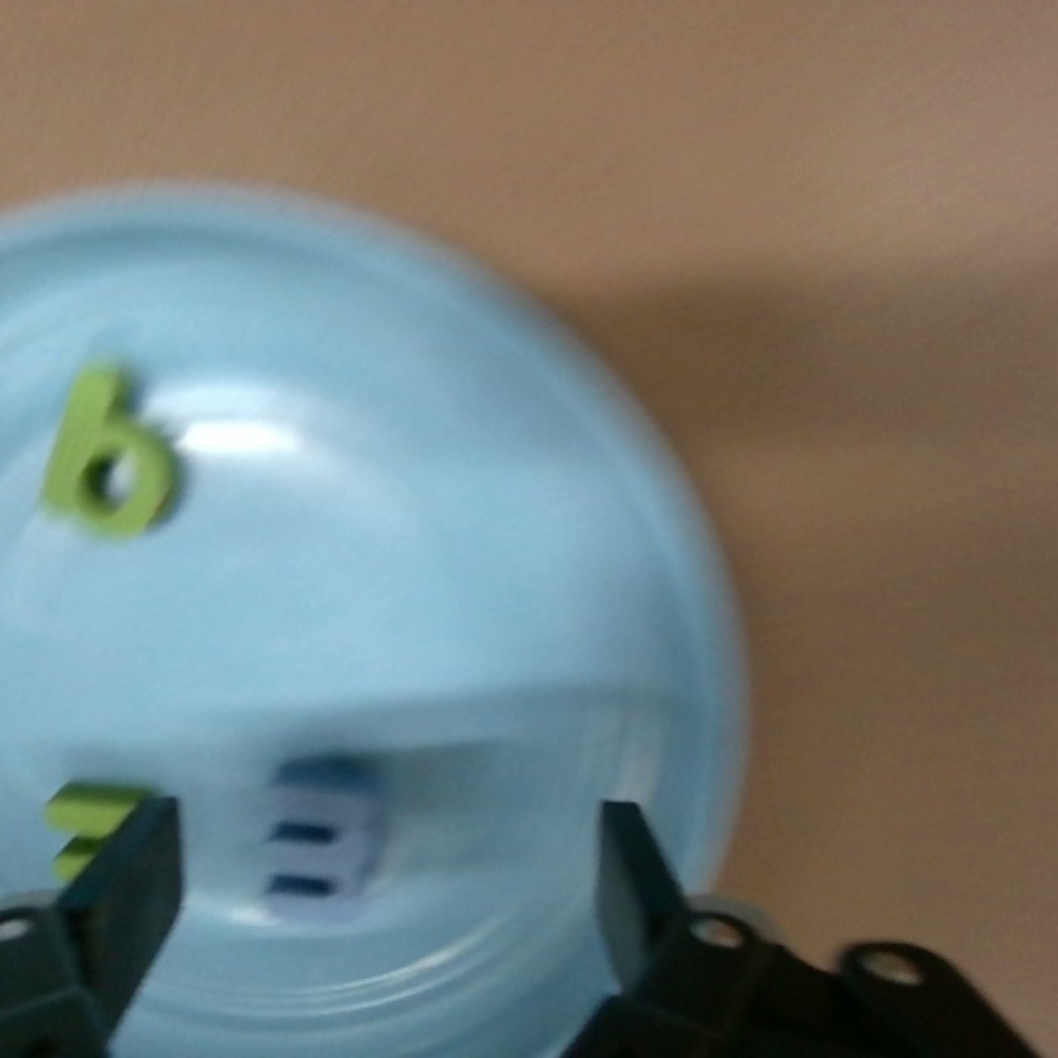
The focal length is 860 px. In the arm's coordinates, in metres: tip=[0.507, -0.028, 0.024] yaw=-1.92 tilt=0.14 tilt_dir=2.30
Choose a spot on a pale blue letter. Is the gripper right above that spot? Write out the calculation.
Pale blue letter: at (314, 829)
Where the gripper would land: (402, 795)
Gap right in the picture ≈ -0.019 m
Gap up in the picture ≈ -0.008 m
Picture right, in the arm's axes = (cos(yaw), sin(yaw)) = (cos(-1.92), sin(-1.92)) = (-0.342, -0.940)
Picture up, in the arm's axes = (-sin(yaw), cos(yaw)) = (0.940, -0.342)
Move = gap right × picture right + gap up × picture up = -0.019 × (-0.342, -0.940) + (-0.008) × (0.940, -0.342) = (-0.001, 0.021) m
Goal = tip + move = (0.507, -0.028) + (-0.001, 0.021) = (0.506, -0.007) m
Length of the move = √((-0.001)² + 0.021²) = 0.021 m
Lined up (within 0.02 m)? 0.021 ≥ 0.02, so no
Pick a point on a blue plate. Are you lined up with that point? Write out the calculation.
Blue plate: at (611, 510)
Where the gripper would land: (402, 795)
Gap right in the picture ≈ 0.043 m
Gap up in the picture ≈ 0.067 m
Picture right, in the arm's axes = (cos(yaw), sin(yaw)) = (cos(-1.92), sin(-1.92)) = (-0.342, -0.940)
Picture up, in the arm's axes = (-sin(yaw), cos(yaw)) = (0.940, -0.342)
Move = gap right × picture right + gap up × picture up = 0.043 × (-0.342, -0.940) + 0.067 × (0.940, -0.342) = (0.048, -0.063) m
Goal = tip + move = (0.507, -0.028) + (0.048, -0.063) = (0.555, -0.091) m
Length of the move = √(0.048² + (-0.063)²) = 0.079 m
Lined up (within 0.02 m)? 0.079 ≥ 0.02, so no
